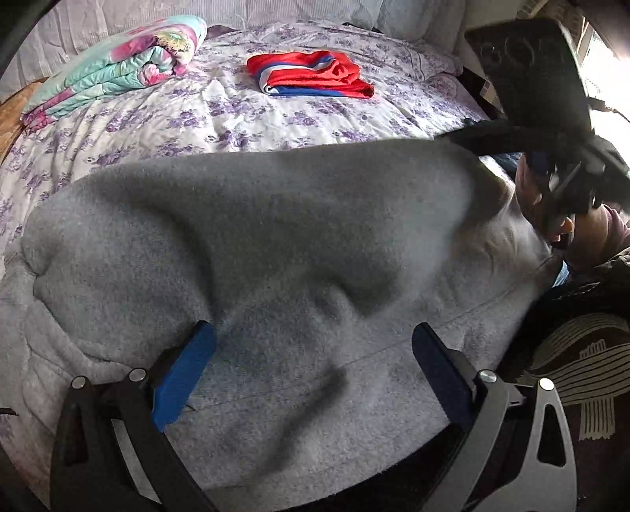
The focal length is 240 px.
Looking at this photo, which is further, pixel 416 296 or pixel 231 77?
pixel 231 77

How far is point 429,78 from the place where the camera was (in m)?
0.636

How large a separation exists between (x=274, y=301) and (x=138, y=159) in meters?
0.206

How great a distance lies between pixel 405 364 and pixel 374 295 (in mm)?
48

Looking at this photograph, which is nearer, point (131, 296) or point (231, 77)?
point (131, 296)

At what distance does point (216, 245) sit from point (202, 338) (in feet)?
0.179

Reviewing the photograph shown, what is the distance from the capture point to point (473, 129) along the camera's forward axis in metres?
0.113

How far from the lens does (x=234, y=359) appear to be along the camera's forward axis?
0.111m

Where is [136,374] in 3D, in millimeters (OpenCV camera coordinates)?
(-62, 40, 61)

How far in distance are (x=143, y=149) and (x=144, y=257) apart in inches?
6.38

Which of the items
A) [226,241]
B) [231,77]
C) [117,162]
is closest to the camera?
[226,241]

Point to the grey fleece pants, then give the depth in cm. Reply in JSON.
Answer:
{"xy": [283, 252], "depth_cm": 13.9}

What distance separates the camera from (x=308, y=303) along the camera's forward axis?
5.22 inches

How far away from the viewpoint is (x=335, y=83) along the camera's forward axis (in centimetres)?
36.3

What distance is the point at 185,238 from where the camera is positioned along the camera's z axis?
12.5cm

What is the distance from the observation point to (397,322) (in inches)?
5.66

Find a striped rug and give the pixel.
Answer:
(582, 354)

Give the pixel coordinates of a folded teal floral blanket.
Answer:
[117,66]

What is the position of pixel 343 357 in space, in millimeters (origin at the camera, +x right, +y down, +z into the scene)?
(17, 54, 126)

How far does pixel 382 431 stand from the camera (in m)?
0.107
